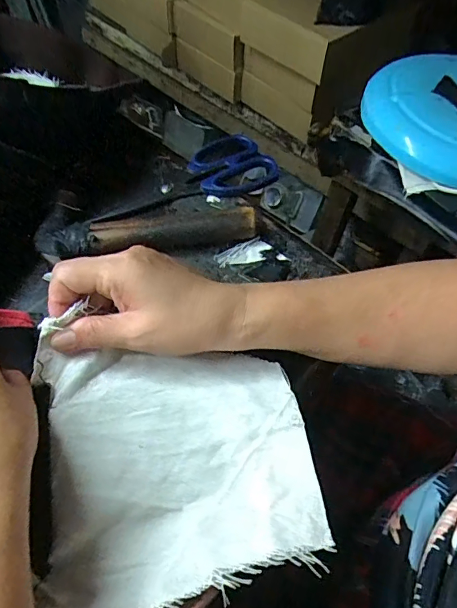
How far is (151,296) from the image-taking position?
10.29 inches

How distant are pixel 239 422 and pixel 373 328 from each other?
109 mm

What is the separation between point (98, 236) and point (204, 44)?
0.818 meters

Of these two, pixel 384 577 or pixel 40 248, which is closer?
pixel 384 577

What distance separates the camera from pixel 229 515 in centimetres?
24.4

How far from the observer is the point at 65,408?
27.4 cm

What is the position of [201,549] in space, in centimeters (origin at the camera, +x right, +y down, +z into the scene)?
(-1.4, 12.5, 22.5)

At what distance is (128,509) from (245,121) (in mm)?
995

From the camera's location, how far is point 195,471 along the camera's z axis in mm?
265

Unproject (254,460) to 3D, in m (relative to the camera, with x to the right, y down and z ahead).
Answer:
(0.016, 0.095, 0.270)

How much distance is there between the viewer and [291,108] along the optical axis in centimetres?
90.4

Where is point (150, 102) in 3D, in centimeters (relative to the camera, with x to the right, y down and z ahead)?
(-22.7, -58.7, 129.0)

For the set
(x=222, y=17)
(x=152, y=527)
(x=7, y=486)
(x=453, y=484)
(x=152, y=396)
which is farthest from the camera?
(x=222, y=17)

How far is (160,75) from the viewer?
1.203 metres

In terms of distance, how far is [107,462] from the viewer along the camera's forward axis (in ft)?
0.827

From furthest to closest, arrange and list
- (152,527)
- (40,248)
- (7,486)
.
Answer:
(40,248) > (152,527) > (7,486)

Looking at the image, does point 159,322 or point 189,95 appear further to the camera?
point 189,95

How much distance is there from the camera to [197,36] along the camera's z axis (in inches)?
39.33

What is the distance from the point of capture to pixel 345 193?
73.4 cm

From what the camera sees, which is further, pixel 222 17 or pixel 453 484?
pixel 222 17

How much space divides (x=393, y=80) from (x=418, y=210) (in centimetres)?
20.3

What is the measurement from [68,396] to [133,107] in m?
1.267

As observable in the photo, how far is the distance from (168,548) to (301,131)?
0.869m
